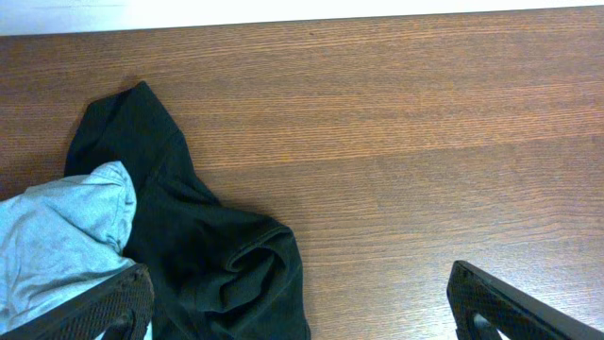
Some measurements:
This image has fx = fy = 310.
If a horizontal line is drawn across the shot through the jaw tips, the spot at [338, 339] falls below it.
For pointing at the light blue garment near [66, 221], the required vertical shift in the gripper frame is down.
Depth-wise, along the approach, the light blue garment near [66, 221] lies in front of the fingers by 128 mm.
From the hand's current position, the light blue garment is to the left.
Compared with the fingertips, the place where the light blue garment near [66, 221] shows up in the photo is higher.
